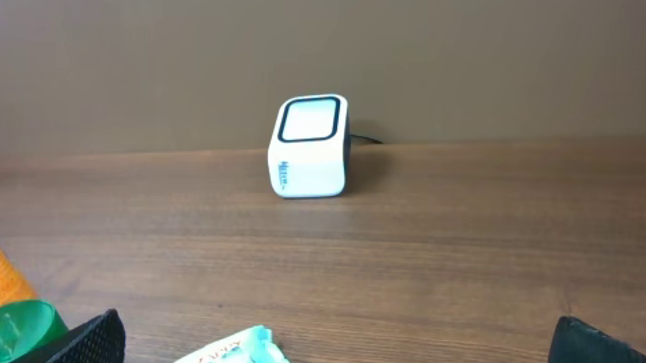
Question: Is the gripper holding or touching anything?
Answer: Nothing can be seen held between the gripper's tips, though one of them overlaps a green object at the lower left in the view.

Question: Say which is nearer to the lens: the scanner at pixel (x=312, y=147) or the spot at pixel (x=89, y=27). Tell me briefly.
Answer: The scanner at pixel (x=312, y=147), it seems.

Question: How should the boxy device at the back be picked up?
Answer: Grip it gently by its sides, keep off the glossy top panel, and take care not to tug the cable behind it.

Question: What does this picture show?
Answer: A brown wooden surface has a small boxy device with a cable near its back edge, while a few partly visible colourful items and dark gripper tips sit along the bottom and left of the view.

